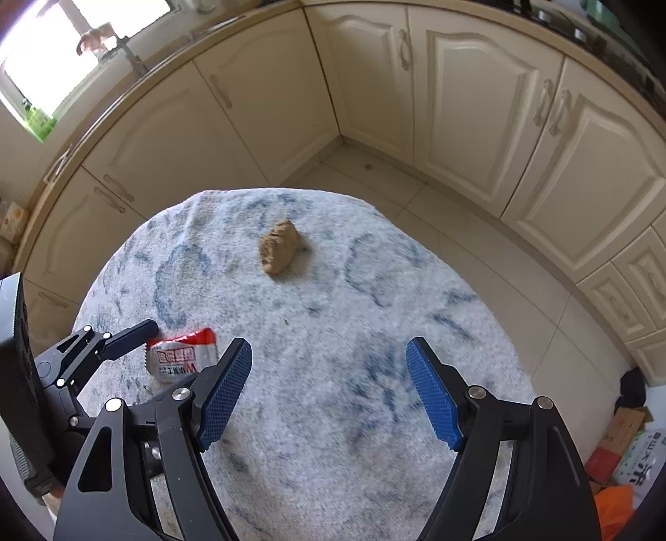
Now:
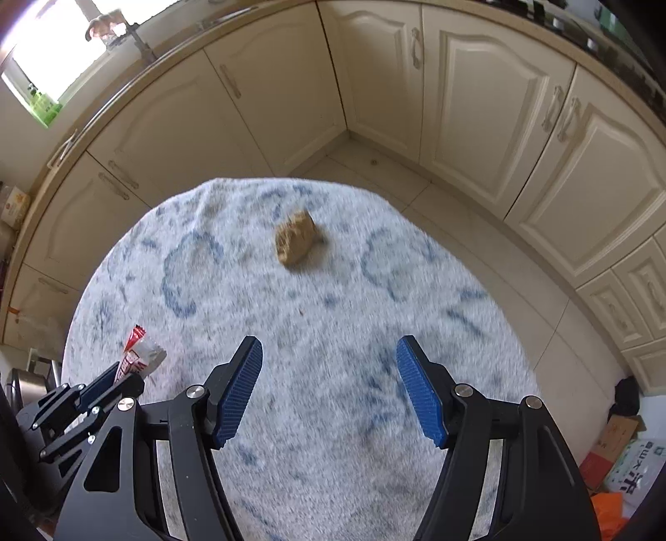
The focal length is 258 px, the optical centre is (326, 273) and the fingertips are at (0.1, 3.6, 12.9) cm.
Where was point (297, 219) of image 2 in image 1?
[280, 228]
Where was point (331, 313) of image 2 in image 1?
[315, 321]
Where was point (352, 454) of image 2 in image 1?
[341, 462]
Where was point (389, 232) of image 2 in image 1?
[372, 238]
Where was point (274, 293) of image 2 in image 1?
[259, 303]
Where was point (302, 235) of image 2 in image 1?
[285, 244]
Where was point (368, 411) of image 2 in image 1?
[355, 419]
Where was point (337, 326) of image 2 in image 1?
[322, 335]
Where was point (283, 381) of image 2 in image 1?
[270, 390]
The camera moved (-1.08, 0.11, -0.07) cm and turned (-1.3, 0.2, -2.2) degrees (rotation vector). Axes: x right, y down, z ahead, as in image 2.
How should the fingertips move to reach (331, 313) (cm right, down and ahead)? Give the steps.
Match in image 1: (315, 321)
Lens distortion: small
With the camera's turn undone = (315, 321) rotated by (1.3, -0.2, 2.2) degrees = (312, 315)
Disparity in x = 312 - 331 = -19 px
Pixels from centre = 312 - 326 = -14 px
Depth = (focal length · move right - pixels from centre · move ahead) / disparity = (258 · (-1.08) - (-14) · (-0.07)) / (-19) = (-278.64 - 0.98) / (-19) = -279.62 / (-19) = 14.7 cm
Right of the camera = (x - centre x) · depth / focal length = (331 - 326) · 14.7 / 258 = 0.3 cm
Down from the camera = (y - centre y) · depth / focal length = (313 - 273) · 14.7 / 258 = 2.3 cm
From the fingertips = (right, down, depth) - fingertips = (0.3, 2.3, 14.7) - (0.1, 3.6, 12.9) = (0.2, -1.3, 1.8) cm
Between the fingers? no
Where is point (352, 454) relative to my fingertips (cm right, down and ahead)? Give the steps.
Match in image 1: (341, 462)
Lens distortion: too large to triangulate
Depth by eye ≈ 12.0 cm
Right of the camera ≈ 1.5 cm
Down from the camera ≈ 10.4 cm
From the fingertips = (right, down, depth) - fingertips = (1.5, 10.4, 12.0) - (0.1, 3.6, 12.9) = (1.4, 6.8, -0.9) cm
Between the fingers? no
